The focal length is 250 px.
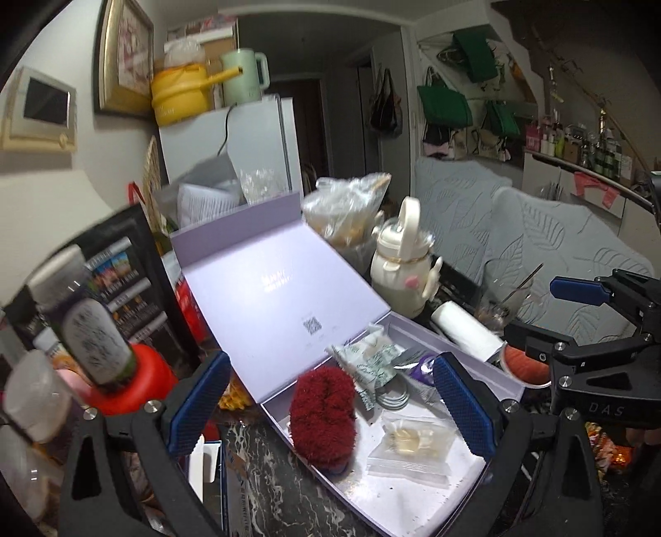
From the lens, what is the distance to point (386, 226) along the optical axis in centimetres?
37.0

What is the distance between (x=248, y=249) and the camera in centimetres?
37.1

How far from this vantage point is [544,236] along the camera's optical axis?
0.398 meters

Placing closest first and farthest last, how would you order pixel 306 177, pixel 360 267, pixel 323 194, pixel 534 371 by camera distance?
pixel 534 371, pixel 323 194, pixel 360 267, pixel 306 177

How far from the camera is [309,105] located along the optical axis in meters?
3.062

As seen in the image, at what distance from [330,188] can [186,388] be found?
1.423 ft

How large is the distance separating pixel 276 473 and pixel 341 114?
142.67 inches

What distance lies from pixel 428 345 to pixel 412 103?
1874 millimetres

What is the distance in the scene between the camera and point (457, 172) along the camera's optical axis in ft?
2.521

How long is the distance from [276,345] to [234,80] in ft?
3.038

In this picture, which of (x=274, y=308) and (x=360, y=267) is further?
(x=360, y=267)

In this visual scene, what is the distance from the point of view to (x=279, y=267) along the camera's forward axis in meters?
0.361

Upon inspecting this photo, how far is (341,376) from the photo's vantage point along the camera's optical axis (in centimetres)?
25.1

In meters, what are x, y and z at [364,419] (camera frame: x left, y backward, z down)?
(-0.043, -0.273, 0.169)

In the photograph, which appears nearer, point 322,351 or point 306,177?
point 322,351

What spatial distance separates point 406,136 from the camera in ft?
5.750

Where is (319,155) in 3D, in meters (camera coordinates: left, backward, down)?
(0.153, -3.506, -1.878)

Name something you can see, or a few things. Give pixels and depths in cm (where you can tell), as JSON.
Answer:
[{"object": "fuzzy red sock", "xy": [323, 415], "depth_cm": 21.1}, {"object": "red container", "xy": [153, 376], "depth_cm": 17.3}, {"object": "lavender box", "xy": [457, 345]}, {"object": "clear packet", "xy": [413, 446]}]
